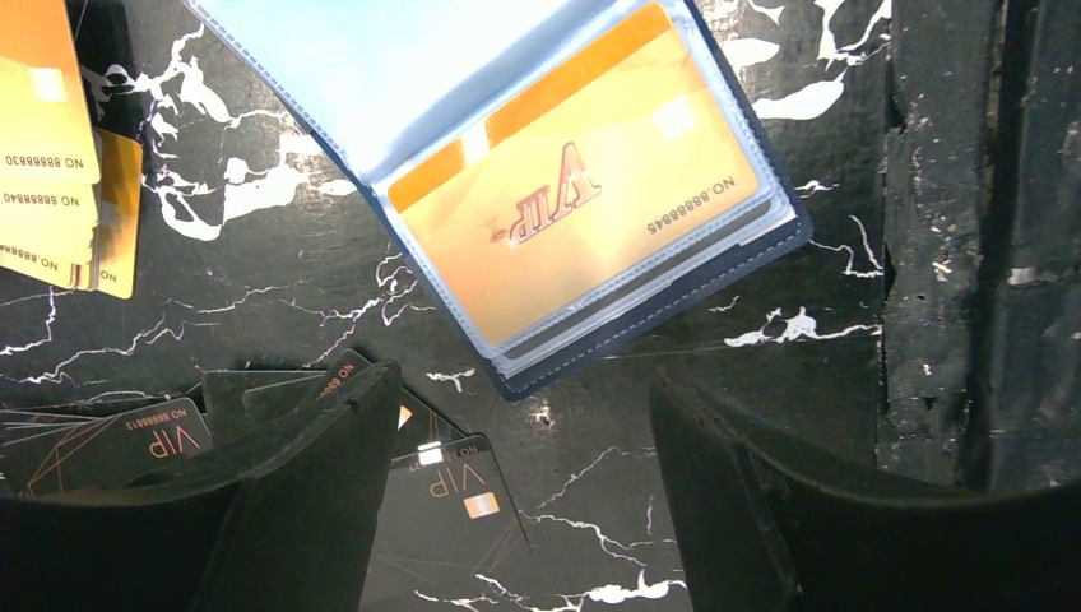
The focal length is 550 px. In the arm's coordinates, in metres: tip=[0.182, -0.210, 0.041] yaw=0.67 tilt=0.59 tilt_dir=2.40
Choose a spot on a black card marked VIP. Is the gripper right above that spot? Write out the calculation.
Black card marked VIP: at (100, 453)
Spot straight below the gripper: (528, 355)
Gap right in the image ≈ -0.158 m
Gap up in the image ≈ -0.047 m
Image right, in the arm's axes = (cos(yaw), sin(yaw)) = (cos(0.67), sin(0.67)) = (0.784, 0.621)
Image up, in the arm's axes = (-sin(yaw), cos(yaw)) = (-0.621, 0.784)
Move = gap right · image right + gap up · image up = -0.158 · (0.784, 0.621) + (-0.047) · (-0.621, 0.784) = (-0.095, -0.135) m
Target = tip + move = (0.182, -0.210) + (-0.095, -0.135) = (0.087, -0.345) m
Distance to move = √((-0.095)² + (-0.135)²) = 0.165 m
Lined up (within 0.02 m)? 0.165 ≥ 0.02, so no
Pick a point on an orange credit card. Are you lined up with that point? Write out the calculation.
Orange credit card: at (602, 165)
Spot straight below the gripper: (528, 355)
Gap right in the image ≈ 0.019 m
Gap up in the image ≈ 0.055 m
Image right, in the arm's axes = (cos(yaw), sin(yaw)) = (cos(0.67), sin(0.67)) = (0.784, 0.621)
Image up, in the arm's axes = (-sin(yaw), cos(yaw)) = (-0.621, 0.784)
Move = gap right · image right + gap up · image up = 0.019 · (0.784, 0.621) + 0.055 · (-0.621, 0.784) = (-0.019, 0.055) m
Target = tip + move = (0.182, -0.210) + (-0.019, 0.055) = (0.163, -0.155) m
Distance to move = √((-0.019)² + 0.055²) = 0.058 m
Lined up (within 0.02 m)? 0.058 ≥ 0.02, so no
